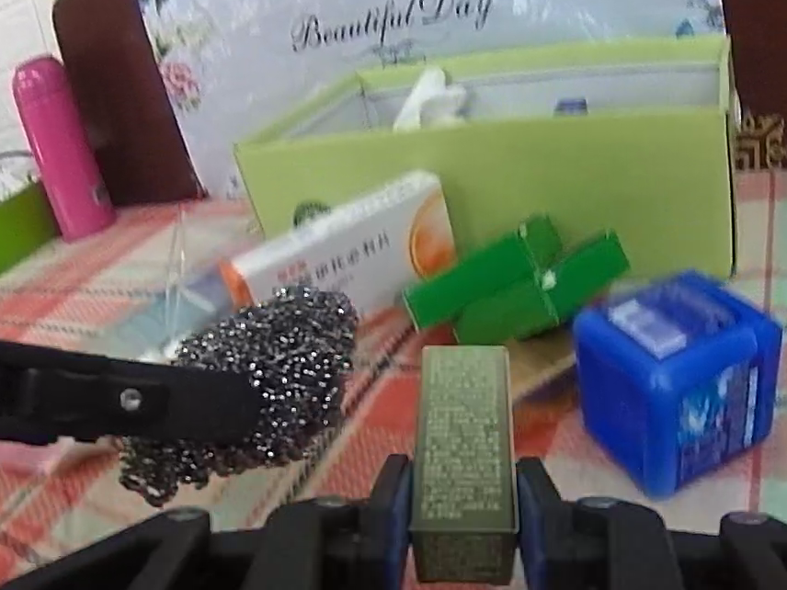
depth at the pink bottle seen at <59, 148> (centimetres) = 59.9
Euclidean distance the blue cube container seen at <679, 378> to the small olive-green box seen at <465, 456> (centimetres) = 9.9
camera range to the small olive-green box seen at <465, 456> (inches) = 5.1
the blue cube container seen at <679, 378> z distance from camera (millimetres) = 203
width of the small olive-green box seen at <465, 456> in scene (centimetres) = 1.9
